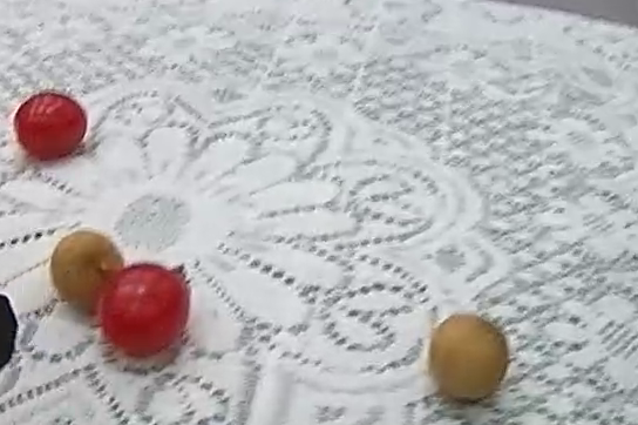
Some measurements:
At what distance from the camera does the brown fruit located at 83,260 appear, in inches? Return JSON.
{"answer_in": 10.9}
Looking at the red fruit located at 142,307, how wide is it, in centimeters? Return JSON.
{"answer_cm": 3.0}
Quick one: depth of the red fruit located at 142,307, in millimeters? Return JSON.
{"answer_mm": 264}
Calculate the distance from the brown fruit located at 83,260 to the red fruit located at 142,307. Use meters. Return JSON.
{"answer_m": 0.032}
